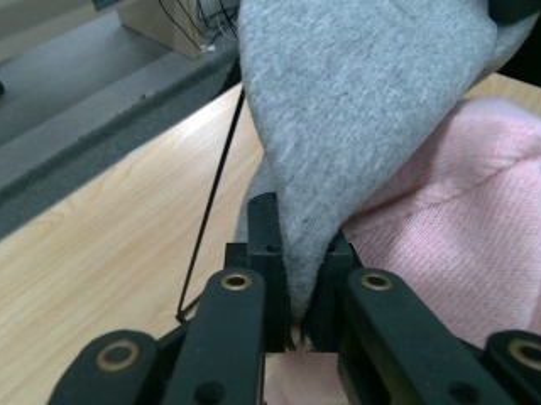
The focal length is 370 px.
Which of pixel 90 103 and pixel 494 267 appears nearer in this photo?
pixel 494 267

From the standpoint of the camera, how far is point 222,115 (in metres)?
0.446

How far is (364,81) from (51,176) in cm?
131.5

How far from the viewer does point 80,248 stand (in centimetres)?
32.9

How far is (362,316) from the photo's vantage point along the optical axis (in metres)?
0.066

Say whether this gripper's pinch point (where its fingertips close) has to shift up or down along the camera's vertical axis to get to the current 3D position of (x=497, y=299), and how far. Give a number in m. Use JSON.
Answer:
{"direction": "down", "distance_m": 0.020}

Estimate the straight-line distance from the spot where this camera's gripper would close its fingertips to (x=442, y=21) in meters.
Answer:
0.087

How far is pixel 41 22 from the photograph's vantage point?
3.530 feet

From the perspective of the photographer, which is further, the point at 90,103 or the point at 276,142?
the point at 90,103

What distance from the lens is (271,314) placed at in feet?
0.262

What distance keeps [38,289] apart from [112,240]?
73mm

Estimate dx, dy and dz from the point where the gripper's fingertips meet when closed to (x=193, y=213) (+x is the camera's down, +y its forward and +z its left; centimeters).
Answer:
(0.3, 24.0, 7.8)

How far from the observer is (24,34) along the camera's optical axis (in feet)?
3.467

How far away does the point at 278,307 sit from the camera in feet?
0.264

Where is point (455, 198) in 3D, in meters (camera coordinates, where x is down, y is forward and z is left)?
(-0.001, 0.121, -0.059)

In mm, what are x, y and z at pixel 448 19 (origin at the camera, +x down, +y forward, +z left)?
(-62, 127, -60)

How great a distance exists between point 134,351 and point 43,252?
33.0 cm

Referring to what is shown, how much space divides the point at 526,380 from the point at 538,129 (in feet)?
0.284

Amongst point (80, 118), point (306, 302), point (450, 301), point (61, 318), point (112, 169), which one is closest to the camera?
point (306, 302)

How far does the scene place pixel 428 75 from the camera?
10.0 cm

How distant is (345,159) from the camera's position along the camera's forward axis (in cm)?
8.8

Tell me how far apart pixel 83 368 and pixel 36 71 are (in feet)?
6.237

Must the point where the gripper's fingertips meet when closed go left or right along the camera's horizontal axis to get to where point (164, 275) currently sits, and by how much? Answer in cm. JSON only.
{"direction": "left", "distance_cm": 9.4}

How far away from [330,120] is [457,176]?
5.6cm

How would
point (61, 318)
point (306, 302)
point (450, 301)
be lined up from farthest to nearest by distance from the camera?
1. point (61, 318)
2. point (450, 301)
3. point (306, 302)

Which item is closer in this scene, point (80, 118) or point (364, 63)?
point (364, 63)

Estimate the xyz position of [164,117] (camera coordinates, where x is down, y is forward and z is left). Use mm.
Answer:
(-322, 1359, 399)
